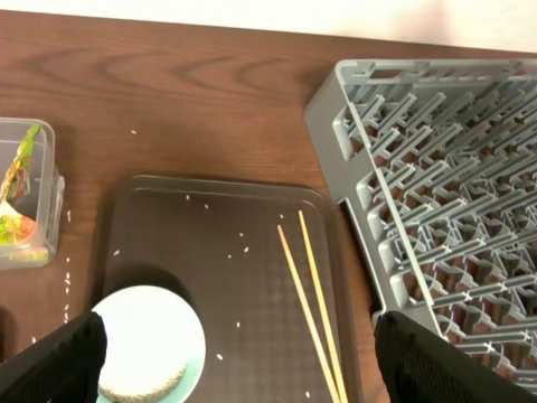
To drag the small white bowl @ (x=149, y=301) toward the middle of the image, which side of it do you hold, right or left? Right.
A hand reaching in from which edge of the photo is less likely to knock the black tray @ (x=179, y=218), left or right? Right.
